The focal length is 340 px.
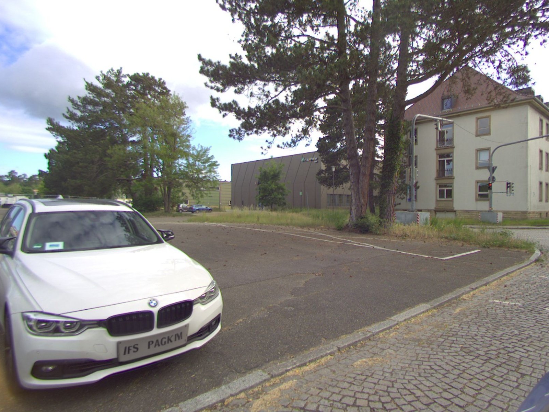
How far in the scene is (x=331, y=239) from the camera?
1266 centimetres

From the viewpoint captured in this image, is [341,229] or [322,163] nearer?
[341,229]

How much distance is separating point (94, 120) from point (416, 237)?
42.5 m

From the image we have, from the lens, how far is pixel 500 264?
27.6 feet

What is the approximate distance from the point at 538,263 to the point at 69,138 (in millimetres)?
45349

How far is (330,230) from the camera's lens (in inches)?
639

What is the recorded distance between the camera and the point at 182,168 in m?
38.9

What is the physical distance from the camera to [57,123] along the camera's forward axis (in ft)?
135

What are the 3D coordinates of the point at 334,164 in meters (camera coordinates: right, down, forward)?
(7.73, -5.10, 43.54)

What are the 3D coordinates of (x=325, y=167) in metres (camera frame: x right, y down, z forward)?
(7.13, -5.18, 46.98)

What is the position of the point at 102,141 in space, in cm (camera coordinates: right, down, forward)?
(-2173, -780, 4383)

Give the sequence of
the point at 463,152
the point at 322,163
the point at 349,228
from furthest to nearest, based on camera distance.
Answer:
1. the point at 322,163
2. the point at 463,152
3. the point at 349,228

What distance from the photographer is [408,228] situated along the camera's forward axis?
15487mm

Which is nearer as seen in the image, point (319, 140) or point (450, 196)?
point (450, 196)

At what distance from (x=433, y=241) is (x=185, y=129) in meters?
33.6

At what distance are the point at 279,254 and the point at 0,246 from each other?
6466 millimetres

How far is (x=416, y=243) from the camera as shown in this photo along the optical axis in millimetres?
11775

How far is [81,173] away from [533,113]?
48.9m

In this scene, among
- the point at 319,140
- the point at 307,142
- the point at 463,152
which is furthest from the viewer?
the point at 319,140

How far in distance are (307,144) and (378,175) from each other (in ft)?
20.6

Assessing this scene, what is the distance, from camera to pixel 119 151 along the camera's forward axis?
3931 centimetres

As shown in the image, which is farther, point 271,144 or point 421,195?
point 421,195

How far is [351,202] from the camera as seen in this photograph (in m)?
16.6
